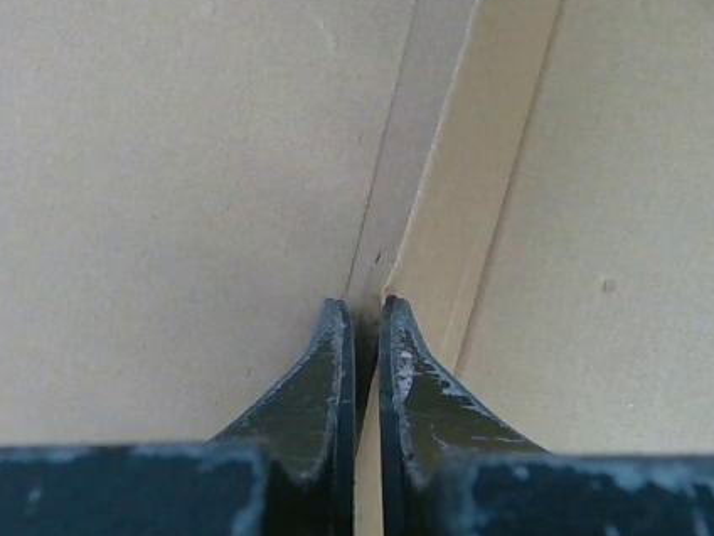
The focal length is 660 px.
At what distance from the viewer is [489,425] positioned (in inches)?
3.21

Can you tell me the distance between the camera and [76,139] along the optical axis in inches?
7.17

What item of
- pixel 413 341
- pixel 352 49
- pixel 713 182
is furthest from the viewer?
pixel 713 182

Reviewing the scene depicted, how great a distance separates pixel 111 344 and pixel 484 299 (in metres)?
0.10

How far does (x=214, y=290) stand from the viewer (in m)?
0.17

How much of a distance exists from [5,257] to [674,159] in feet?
0.63

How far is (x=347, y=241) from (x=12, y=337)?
0.11 meters

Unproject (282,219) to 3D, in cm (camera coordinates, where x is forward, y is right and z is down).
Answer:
(16.3, -1.8, -1.2)

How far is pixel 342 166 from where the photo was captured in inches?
6.16

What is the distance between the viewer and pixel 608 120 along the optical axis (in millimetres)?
179

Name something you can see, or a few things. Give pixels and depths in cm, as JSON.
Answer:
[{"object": "raised cardboard wall", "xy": [499, 113], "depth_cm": 16.9}]

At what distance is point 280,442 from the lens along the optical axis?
7.6cm

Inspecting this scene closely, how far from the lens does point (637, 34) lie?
0.18 metres

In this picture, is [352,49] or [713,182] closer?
[352,49]

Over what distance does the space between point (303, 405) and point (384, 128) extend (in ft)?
0.27

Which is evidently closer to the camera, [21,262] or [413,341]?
[413,341]

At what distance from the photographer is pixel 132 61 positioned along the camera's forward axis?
0.575ft

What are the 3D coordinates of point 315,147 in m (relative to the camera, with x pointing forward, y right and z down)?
(0.159, -0.010, -0.029)
